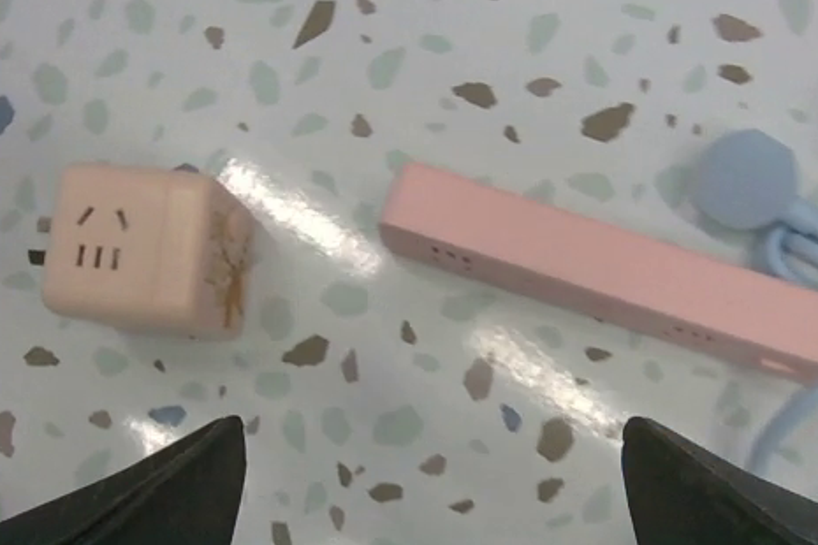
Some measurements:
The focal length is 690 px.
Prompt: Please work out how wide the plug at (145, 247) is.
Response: ~7.6 cm

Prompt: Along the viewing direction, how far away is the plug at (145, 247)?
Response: ~24.1 cm

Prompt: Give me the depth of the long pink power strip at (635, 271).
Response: ~25.1 cm

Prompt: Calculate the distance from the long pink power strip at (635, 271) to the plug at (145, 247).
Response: ~17.5 cm

